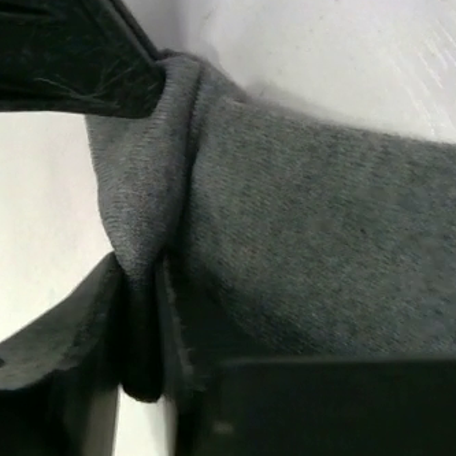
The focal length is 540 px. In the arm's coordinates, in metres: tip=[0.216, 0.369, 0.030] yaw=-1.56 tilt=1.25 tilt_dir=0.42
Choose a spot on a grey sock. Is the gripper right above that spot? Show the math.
Grey sock: at (375, 243)
Where the gripper would land: (163, 262)
Error right in the picture ≈ 0.067 m
Error up in the picture ≈ 0.000 m
Picture right, in the arm's axes = (cos(yaw), sin(yaw)) = (cos(-1.56), sin(-1.56)) = (0.011, -1.000)
Picture up, in the arm's axes = (-sin(yaw), cos(yaw)) = (1.000, 0.011)
Move = error right * picture right + error up * picture up = 0.067 * (0.011, -1.000) + 0.000 * (1.000, 0.011) = (0.001, -0.067) m
Target = tip + move = (0.216, 0.369) + (0.001, -0.067) = (0.217, 0.302) m
Distance to move = sqrt(0.001^2 + (-0.067)^2) = 0.067 m
Lined up (within 0.02 m)? 0.067 >= 0.02, so no
